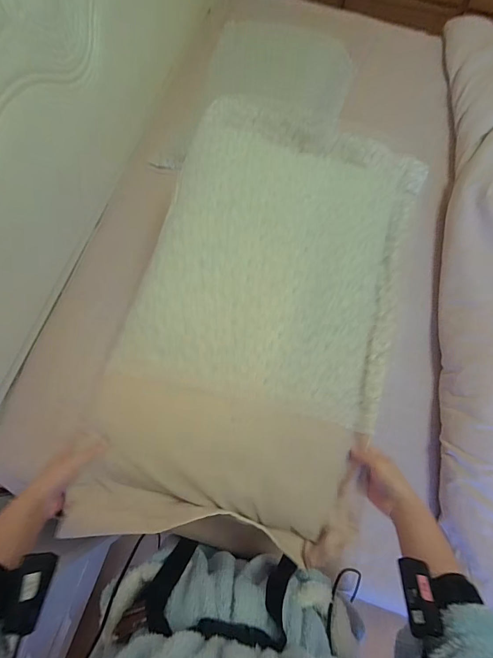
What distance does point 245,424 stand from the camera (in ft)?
1.69

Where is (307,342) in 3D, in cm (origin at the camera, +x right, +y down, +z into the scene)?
(10.6, 2.7, 56.5)

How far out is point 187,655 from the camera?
253 mm

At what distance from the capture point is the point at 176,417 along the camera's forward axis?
0.51 metres

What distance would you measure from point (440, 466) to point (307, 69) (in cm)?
116.9

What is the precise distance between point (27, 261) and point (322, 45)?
3.523ft

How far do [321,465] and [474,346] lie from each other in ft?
1.60

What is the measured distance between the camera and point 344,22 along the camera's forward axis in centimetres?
114.8

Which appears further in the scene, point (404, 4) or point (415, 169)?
point (404, 4)

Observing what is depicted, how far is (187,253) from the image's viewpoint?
0.57 m

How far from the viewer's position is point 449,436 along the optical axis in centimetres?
70.6

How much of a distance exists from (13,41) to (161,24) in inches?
20.73

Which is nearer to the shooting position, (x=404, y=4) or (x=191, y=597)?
(x=191, y=597)

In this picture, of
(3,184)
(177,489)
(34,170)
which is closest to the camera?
(177,489)

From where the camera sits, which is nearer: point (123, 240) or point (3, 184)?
point (3, 184)

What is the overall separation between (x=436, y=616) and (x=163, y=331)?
498 millimetres

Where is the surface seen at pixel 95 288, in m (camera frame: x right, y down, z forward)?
(-0.442, -0.114, 0.986)

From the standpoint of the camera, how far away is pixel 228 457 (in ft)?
1.66

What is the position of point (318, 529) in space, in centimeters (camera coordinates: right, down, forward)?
(11.9, 33.2, 51.9)

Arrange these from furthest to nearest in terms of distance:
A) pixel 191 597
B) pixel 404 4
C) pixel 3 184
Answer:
pixel 404 4 > pixel 3 184 > pixel 191 597

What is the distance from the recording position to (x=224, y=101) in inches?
26.55

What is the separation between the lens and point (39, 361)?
0.86m

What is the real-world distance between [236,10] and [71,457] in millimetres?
1438
